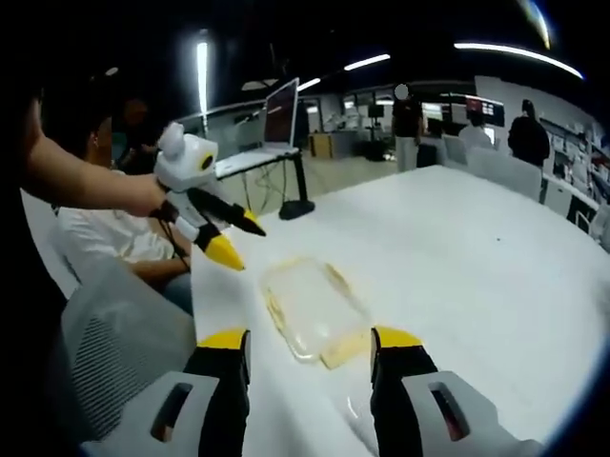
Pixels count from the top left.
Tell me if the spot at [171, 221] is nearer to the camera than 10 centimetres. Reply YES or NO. NO
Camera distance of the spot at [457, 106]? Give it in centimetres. Approx. 288.6 centimetres
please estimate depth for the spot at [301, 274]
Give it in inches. Approx. 12.9 inches
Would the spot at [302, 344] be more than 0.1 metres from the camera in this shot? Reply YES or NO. YES
